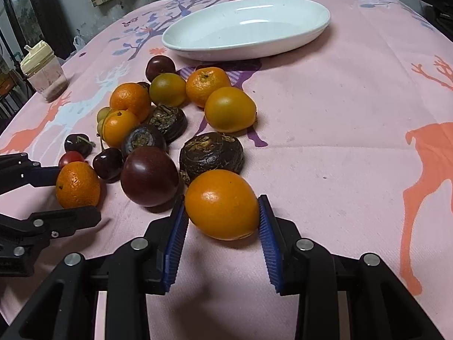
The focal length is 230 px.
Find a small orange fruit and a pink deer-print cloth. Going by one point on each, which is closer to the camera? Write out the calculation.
Small orange fruit: pixel (220, 201), depth ≈ 10.3 cm
Pink deer-print cloth: pixel (381, 141), depth ≈ 14.0 cm
Depths: 10.3 < 14.0
Answer: small orange fruit
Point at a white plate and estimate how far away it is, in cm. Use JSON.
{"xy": [259, 26], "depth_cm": 33.1}
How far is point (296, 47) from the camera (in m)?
0.24
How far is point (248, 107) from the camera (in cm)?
17.2
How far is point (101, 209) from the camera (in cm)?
16.1
